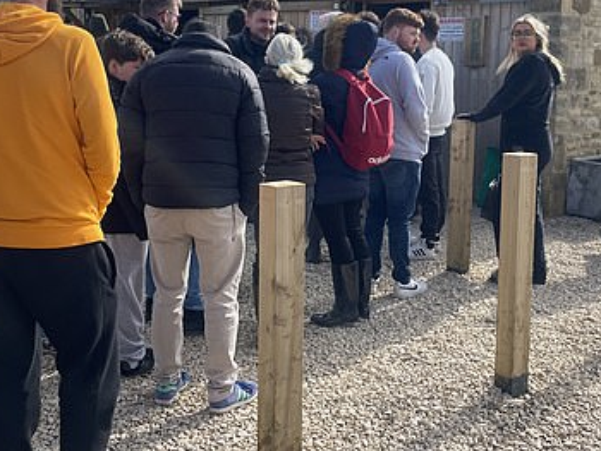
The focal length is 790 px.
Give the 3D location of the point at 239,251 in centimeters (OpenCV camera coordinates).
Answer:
(-29, 12, 378)

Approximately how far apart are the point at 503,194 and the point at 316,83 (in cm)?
141

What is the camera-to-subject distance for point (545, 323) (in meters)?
5.28

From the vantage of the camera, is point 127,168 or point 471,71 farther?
point 471,71

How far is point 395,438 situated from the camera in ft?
12.2

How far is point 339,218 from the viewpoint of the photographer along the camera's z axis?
4.86 meters

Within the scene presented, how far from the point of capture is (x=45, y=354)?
459cm

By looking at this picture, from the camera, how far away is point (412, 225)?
7685mm

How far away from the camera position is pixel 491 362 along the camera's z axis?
181 inches

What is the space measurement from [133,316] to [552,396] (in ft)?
7.37

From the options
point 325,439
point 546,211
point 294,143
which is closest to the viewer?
point 325,439

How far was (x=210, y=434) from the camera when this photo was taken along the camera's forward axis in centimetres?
372

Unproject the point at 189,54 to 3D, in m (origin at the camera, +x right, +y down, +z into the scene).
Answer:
(-0.49, -0.77, 3.50)

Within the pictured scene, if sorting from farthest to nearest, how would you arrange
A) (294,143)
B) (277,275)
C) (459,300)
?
1. (459,300)
2. (294,143)
3. (277,275)

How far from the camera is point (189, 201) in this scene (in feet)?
11.7

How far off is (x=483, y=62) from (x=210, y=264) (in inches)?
258

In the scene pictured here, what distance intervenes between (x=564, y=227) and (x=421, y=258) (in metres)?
2.35

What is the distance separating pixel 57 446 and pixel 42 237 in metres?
1.38

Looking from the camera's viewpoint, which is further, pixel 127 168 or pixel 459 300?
pixel 459 300

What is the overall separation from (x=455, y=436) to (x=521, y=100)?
265cm

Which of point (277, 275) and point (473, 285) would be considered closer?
point (277, 275)

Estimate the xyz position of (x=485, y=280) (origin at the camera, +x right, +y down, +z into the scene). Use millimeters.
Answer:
(1467, 433, 6300)

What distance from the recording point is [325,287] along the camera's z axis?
6.05 metres
